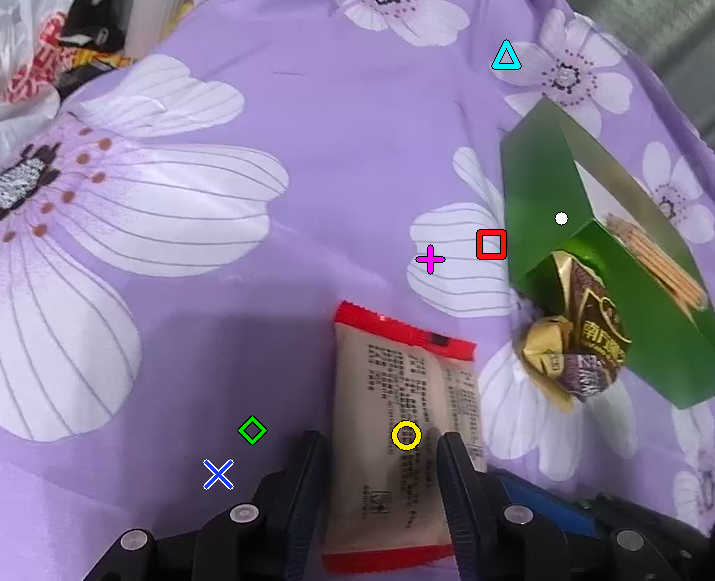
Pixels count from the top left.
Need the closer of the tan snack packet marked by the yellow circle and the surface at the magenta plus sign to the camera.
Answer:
tan snack packet marked by the yellow circle
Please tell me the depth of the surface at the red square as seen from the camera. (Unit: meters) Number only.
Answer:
0.211
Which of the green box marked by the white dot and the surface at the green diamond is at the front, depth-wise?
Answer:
surface at the green diamond
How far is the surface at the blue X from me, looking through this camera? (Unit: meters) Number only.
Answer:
0.097
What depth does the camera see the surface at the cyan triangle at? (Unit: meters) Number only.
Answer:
0.441
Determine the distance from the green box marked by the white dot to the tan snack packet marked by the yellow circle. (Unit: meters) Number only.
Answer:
0.153
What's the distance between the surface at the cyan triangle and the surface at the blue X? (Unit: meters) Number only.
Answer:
0.582
